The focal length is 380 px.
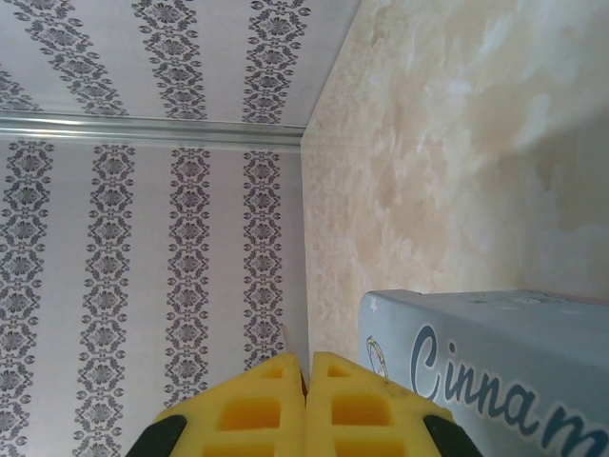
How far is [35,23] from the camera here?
44.2cm

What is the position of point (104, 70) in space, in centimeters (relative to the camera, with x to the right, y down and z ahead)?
(-28.9, -23.3, 53.4)

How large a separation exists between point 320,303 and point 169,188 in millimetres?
356

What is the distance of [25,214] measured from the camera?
2.060 feet

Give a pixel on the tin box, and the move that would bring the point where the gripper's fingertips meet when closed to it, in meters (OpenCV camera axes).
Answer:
(475, 362), offset (0.039, -0.005, -0.007)

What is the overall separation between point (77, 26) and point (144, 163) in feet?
0.87

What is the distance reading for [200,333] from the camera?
649 mm

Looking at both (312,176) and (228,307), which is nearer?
(312,176)

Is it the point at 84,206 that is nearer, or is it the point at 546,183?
the point at 546,183

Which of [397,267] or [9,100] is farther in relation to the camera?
[9,100]

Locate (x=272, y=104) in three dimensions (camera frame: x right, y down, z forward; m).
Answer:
(-0.055, -0.221, 0.643)

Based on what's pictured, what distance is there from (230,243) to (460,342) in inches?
24.47

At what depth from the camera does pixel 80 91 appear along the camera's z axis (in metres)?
0.58

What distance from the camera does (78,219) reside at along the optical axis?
64.4 cm

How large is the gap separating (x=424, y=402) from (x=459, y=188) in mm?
171

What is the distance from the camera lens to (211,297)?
2.179 feet

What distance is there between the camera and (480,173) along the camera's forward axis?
0.20m

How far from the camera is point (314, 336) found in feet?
1.90
